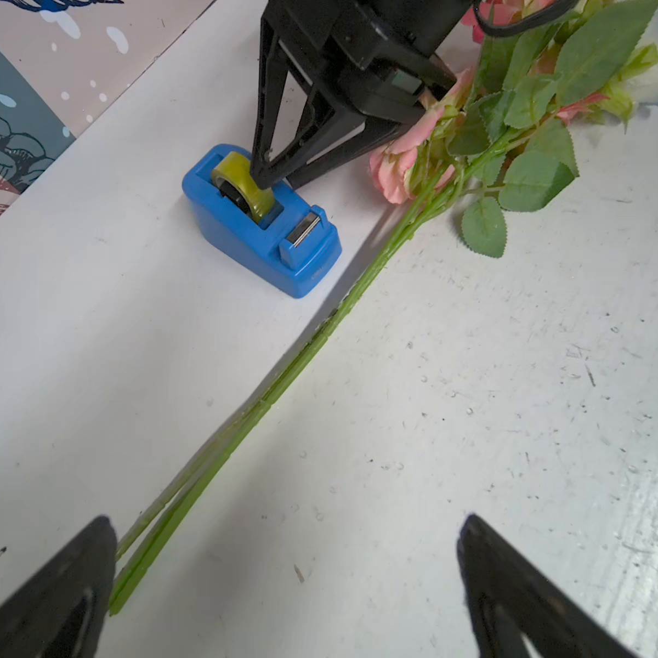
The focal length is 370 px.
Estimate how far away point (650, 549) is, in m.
0.171
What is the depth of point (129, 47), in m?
0.450
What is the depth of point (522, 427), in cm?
20.2
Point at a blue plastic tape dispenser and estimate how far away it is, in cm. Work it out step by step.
Pixel: (264, 227)
Edges: (192, 168), (326, 272)
Span in the image = √((326 − 192)² + (272 − 168)²) = 170 px
True span ≈ 12.2 cm
Distance = focal length × true span ÷ span in the image = 370 × 12.2 ÷ 170 = 26.6 cm
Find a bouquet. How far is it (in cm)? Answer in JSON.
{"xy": [622, 56], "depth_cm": 22.5}
